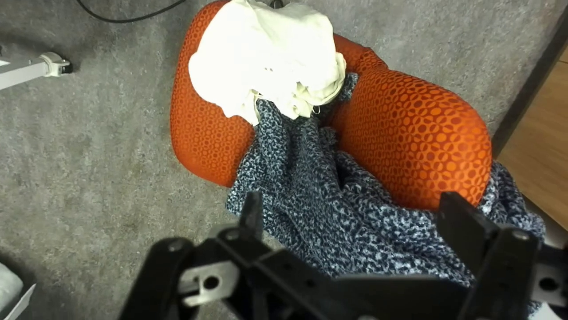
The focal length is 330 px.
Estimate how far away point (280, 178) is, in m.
0.74
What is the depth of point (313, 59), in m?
0.74
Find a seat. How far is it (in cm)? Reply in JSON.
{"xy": [413, 134], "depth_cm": 48.2}
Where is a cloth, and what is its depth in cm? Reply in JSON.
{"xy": [267, 57], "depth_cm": 72.2}
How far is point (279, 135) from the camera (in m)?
0.79
